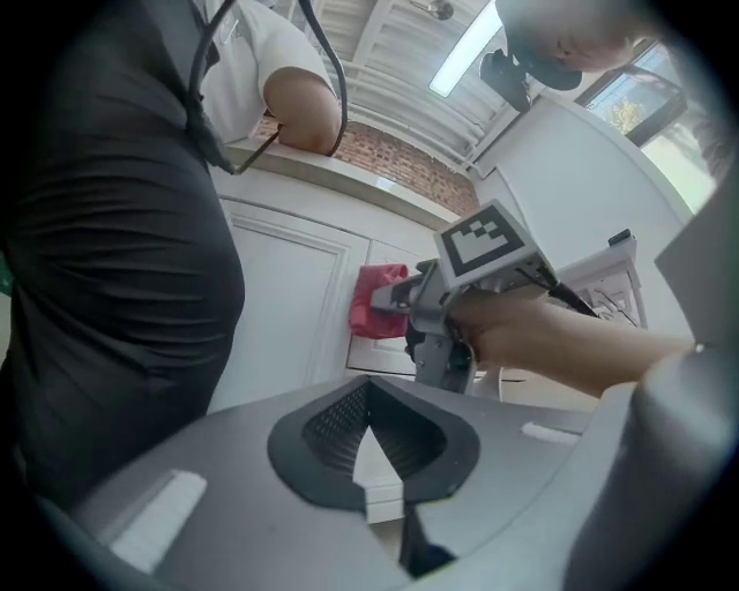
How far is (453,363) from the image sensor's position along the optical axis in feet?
0.404

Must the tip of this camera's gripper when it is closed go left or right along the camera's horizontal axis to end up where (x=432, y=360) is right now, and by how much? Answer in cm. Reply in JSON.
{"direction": "right", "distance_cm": 4.3}

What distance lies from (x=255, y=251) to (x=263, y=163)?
7.71 inches

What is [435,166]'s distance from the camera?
1.532 metres

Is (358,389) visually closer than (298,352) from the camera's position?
Yes

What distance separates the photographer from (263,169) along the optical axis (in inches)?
10.89

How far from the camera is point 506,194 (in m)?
1.305

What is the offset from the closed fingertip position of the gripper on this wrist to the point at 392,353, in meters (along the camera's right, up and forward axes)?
(0.026, -0.040, 0.149)

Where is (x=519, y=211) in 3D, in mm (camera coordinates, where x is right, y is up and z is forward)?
(1295, 711, 1159)

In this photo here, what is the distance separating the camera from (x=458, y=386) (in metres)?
0.118

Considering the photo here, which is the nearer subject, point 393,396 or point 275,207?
point 393,396

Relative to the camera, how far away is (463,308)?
0.125 m

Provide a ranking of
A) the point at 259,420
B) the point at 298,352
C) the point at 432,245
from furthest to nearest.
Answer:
1. the point at 432,245
2. the point at 298,352
3. the point at 259,420

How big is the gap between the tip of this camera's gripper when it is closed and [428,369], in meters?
0.048

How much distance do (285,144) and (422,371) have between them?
441mm

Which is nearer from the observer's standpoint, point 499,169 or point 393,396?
point 393,396

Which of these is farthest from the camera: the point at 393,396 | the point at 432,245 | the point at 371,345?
the point at 432,245

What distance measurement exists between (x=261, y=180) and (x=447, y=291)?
37.9 cm

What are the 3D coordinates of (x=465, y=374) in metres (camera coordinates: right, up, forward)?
(0.074, -0.063, 0.118)

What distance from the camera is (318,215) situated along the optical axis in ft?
0.957

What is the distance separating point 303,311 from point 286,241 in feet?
0.388

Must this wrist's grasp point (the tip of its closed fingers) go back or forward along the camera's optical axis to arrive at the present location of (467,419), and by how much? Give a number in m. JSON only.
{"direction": "back", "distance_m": 0.054}

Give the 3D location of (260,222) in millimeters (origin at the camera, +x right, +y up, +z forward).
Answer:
(-184, 120, 253)

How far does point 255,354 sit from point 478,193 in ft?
7.830

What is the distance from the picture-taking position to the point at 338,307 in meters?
0.255

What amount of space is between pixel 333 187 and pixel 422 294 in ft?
1.000

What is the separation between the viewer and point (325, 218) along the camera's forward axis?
294 mm
